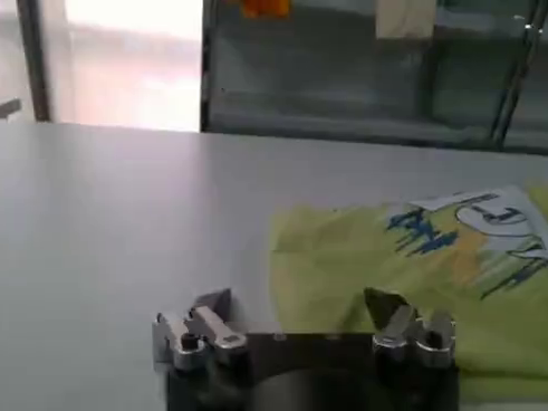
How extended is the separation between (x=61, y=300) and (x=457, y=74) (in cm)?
172.1

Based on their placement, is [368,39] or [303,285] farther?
[368,39]

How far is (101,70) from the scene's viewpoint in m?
1.582

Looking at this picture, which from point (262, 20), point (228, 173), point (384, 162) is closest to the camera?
point (228, 173)

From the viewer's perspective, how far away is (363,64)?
1509 mm

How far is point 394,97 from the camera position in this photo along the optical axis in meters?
1.591

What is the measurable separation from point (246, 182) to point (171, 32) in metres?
1.379

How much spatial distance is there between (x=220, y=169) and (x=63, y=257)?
0.769 feet

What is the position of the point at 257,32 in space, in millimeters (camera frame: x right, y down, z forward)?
(-63, -651, 1397)

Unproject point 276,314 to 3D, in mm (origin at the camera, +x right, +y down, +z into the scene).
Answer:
(1, 65, 218)

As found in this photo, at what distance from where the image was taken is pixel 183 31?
5.071ft

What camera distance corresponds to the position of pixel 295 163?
1.695 ft

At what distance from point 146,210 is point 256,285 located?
0.142 m

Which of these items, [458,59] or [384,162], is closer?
[384,162]

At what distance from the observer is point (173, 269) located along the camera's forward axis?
0.824ft

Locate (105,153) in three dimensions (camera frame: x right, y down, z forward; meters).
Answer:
(-0.214, -0.066, 0.469)

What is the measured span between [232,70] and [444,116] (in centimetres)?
91.0

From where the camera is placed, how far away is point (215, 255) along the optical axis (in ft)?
0.896

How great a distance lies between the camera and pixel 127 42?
1550 millimetres

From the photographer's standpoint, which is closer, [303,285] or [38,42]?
[303,285]

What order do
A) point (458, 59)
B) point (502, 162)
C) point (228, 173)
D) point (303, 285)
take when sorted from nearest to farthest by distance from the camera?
point (303, 285) → point (228, 173) → point (502, 162) → point (458, 59)

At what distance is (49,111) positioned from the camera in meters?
1.619

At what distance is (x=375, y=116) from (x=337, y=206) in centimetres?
104.8
